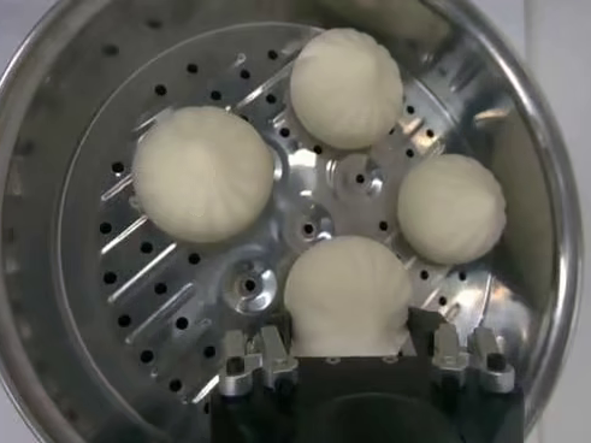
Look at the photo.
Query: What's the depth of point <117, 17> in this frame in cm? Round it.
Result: 20
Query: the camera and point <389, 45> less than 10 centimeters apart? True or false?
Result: false
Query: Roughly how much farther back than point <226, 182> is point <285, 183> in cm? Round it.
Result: 5
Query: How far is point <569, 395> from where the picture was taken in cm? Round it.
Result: 41
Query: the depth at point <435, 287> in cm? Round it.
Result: 27
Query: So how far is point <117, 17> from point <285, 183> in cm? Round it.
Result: 12
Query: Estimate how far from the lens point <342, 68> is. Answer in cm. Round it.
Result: 23
